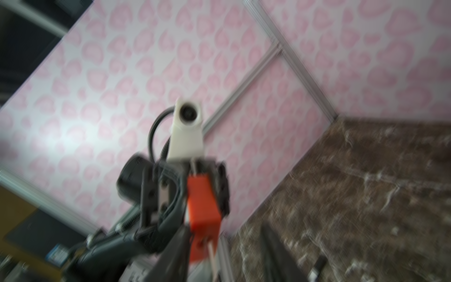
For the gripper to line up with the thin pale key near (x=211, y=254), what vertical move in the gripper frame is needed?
down by 1.4 cm
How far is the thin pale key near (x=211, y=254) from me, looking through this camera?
about 9.7 cm
